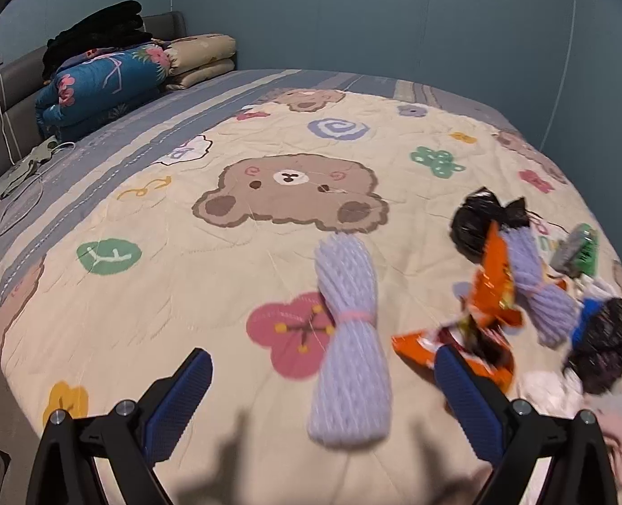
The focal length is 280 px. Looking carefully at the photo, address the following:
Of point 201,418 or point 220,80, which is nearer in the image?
point 201,418

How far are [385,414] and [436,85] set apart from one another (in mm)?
1728

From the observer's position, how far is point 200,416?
0.462 ft

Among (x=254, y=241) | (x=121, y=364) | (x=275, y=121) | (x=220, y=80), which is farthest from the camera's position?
(x=220, y=80)

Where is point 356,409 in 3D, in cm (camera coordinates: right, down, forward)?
(2.4, 8.3, 12.7)

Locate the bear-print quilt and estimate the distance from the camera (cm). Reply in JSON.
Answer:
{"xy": [142, 308], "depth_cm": 19.8}

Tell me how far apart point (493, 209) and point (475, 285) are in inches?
4.88

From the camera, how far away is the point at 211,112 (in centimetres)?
74.3

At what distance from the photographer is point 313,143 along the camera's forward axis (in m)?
0.442

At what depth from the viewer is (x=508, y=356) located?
0.416ft

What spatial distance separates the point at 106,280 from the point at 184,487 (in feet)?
0.666

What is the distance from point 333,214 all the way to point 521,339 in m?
0.234

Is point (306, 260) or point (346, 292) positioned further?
point (306, 260)

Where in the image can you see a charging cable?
[3, 110]

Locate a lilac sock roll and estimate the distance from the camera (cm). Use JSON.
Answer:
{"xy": [349, 353], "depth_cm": 15.0}

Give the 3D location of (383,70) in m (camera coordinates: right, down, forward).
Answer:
(0.420, -1.102, 1.357)

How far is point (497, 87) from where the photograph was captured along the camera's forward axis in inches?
43.82

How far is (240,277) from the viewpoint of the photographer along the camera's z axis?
0.234 m

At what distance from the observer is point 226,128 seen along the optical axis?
1.642 feet

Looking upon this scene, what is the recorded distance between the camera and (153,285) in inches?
8.53
